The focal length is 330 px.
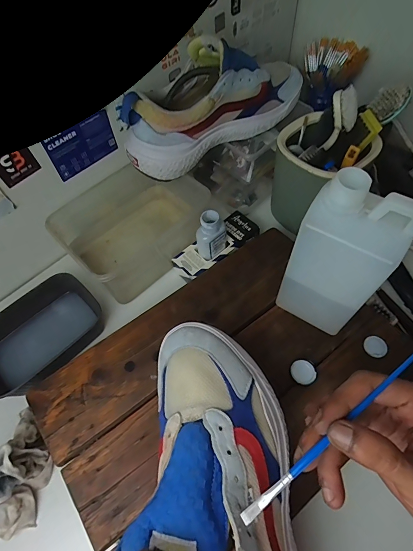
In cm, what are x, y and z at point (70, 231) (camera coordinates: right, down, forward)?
(-21.5, -6.9, 51.7)

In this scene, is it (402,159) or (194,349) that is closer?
(194,349)

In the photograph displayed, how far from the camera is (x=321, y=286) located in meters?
0.344

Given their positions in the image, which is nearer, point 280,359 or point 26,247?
point 280,359

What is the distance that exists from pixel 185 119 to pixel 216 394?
344 millimetres

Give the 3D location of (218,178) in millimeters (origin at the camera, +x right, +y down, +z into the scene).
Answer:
(23, -183, 616)

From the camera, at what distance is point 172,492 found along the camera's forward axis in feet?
0.749

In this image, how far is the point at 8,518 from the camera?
0.351m

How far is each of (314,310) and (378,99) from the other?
0.290 m

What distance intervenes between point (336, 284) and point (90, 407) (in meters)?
0.313

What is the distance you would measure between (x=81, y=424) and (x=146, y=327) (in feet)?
0.437

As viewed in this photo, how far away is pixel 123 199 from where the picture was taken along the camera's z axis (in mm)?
550

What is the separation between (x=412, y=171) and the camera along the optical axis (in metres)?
0.549

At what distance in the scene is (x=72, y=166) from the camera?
0.473 m

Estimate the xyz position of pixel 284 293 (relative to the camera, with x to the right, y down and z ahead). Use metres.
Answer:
(0.096, 0.022, 0.403)

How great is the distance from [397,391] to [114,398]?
11.98 inches

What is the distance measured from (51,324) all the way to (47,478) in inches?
7.76

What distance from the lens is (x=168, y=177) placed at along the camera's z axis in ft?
1.551

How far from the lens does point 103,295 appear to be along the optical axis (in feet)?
1.625

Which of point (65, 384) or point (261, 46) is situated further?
point (261, 46)

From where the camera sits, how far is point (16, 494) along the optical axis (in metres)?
0.363

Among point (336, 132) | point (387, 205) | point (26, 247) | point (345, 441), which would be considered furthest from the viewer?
point (26, 247)

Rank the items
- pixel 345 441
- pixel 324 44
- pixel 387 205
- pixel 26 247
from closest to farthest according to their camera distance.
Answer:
pixel 345 441, pixel 387 205, pixel 26 247, pixel 324 44
